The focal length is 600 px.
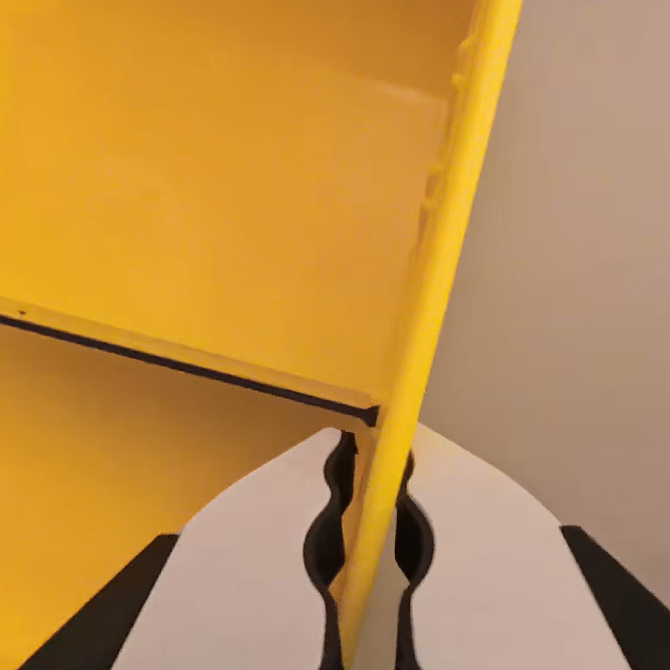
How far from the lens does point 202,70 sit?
213 millimetres

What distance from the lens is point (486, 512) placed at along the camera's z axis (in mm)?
95

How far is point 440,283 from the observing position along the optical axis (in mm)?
109

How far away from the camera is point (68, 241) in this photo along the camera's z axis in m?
0.216

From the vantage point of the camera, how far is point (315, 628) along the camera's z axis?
2.84 inches

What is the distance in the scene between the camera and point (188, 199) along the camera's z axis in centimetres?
21.0

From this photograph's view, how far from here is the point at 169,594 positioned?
80 mm

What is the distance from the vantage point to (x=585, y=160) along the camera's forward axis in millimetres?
197

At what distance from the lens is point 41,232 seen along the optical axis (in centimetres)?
21.8
